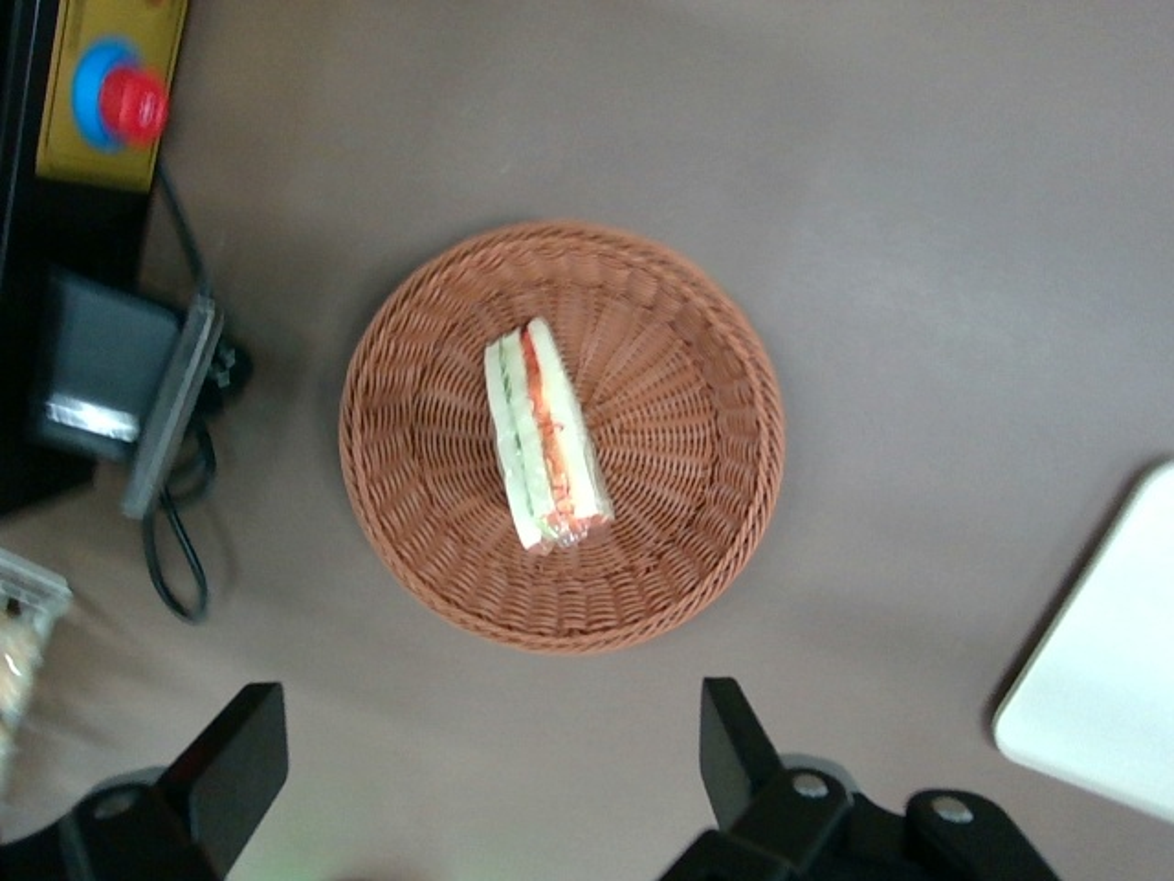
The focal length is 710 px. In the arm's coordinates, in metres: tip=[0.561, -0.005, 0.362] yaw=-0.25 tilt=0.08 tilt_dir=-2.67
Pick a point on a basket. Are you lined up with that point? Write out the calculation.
Basket: at (670, 371)
Where the gripper would land: (600, 417)
Error right in the picture ≈ 0.049 m
Error up in the picture ≈ 0.032 m
Picture right, in the arm's axes = (cos(yaw), sin(yaw)) = (cos(-0.25), sin(-0.25)) = (0.969, -0.247)
Picture up, in the arm's axes = (-sin(yaw), cos(yaw)) = (0.247, 0.969)
Move = error right × picture right + error up × picture up = 0.049 × (0.969, -0.247) + 0.032 × (0.247, 0.969) = (0.055, 0.019) m
Target = tip + move = (0.561, -0.005) + (0.055, 0.019) = (0.616, 0.014) m
Length of the move = √(0.055² + 0.019²) = 0.058 m
Lined up (within 0.02 m)? 0.058 ≥ 0.02, so no
